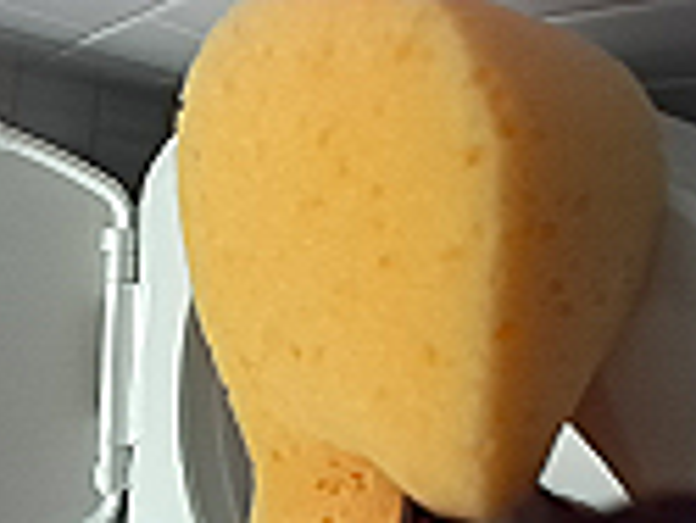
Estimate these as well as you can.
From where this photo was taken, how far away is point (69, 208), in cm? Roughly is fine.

38 cm from the camera.

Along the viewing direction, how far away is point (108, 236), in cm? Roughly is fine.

I'd say 38 cm.

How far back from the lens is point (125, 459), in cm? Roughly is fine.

Its depth is about 39 cm.

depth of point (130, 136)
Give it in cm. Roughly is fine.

Roughly 63 cm from the viewpoint.

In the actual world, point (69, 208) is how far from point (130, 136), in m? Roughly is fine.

Around 0.28 m, point to point.

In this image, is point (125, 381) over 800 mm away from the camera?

No.

